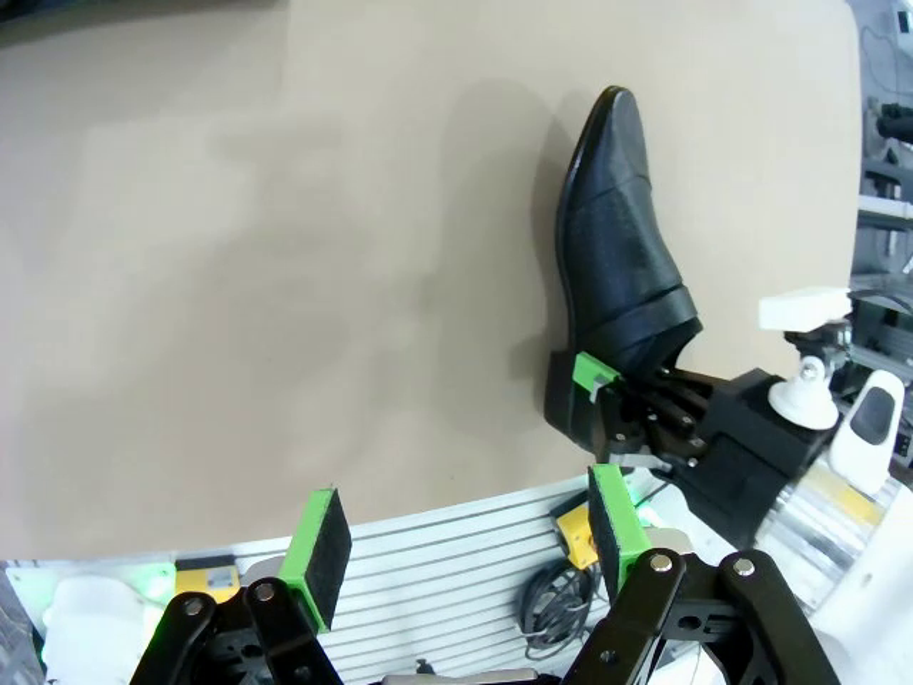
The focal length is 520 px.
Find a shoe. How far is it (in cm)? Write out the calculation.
Location: (632, 314)
Endpoints: (558, 264), (678, 272)
Apparent size = √((678 − 558)² + (272 − 264)²) = 120 px
Actual size ≈ 8.5 cm
Depth = focal length × actual size ÷ apparent size = 520 × 8.5 ÷ 120 = 36.8 cm
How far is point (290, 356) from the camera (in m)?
0.349
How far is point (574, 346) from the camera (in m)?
0.381
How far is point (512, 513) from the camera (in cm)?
64.6
